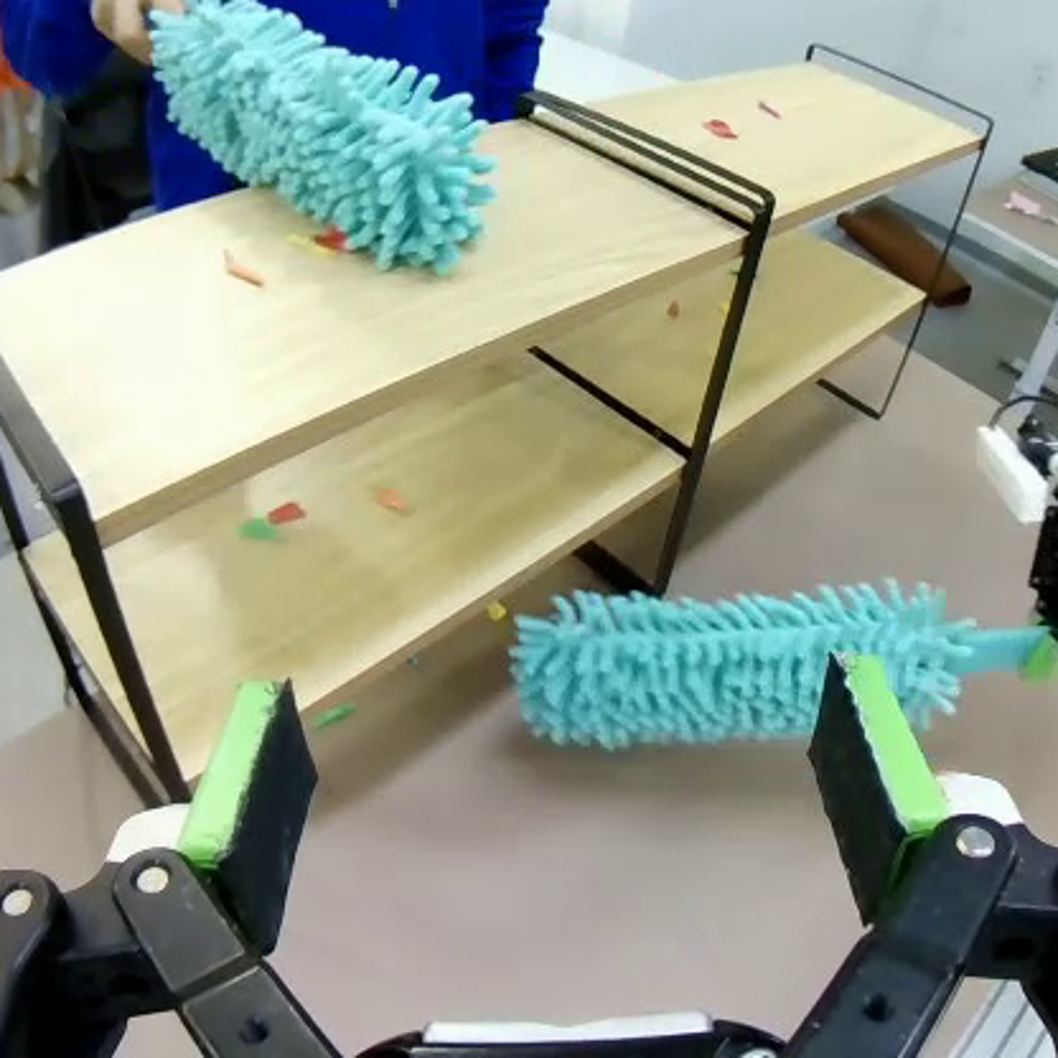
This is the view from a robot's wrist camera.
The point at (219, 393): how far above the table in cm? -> about 34.0 centimetres
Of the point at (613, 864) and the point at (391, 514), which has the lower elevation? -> the point at (613, 864)
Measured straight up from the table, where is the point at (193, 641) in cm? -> about 15.8 centimetres
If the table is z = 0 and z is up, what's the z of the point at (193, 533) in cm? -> about 15.8 centimetres
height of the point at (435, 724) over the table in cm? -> about 0.0 centimetres
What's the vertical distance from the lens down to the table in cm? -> about 56.5 centimetres
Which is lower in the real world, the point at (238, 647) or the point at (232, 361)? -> the point at (238, 647)
